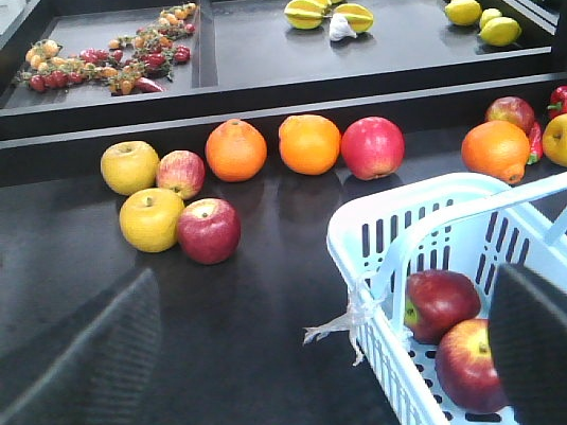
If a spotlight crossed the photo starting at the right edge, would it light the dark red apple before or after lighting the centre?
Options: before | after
before

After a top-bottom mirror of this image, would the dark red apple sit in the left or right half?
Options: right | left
right

